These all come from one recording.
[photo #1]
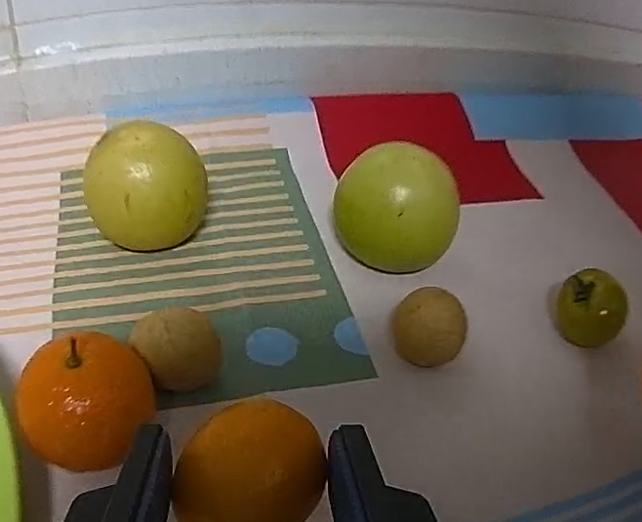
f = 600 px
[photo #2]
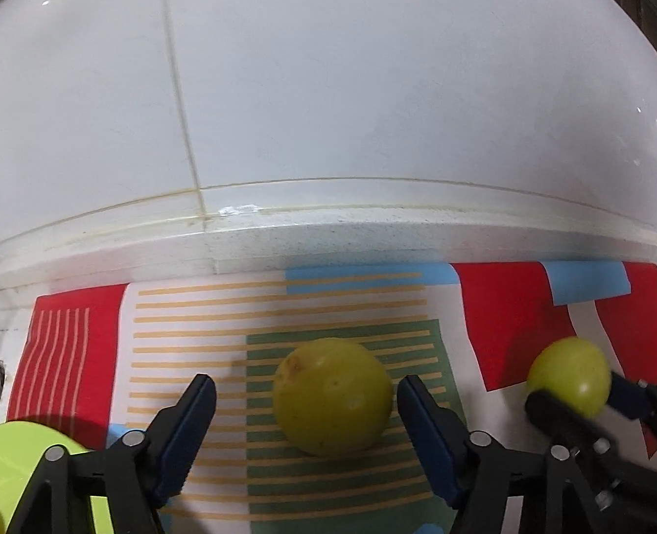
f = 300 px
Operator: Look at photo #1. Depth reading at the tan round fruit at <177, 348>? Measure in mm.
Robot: 171
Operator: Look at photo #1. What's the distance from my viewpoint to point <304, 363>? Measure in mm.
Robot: 197
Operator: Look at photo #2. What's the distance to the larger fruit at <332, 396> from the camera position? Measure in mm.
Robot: 92
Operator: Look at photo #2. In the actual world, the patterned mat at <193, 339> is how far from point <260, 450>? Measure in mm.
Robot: 68
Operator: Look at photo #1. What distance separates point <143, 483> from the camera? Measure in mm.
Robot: 91
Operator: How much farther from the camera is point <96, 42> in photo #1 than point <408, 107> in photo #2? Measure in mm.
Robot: 139
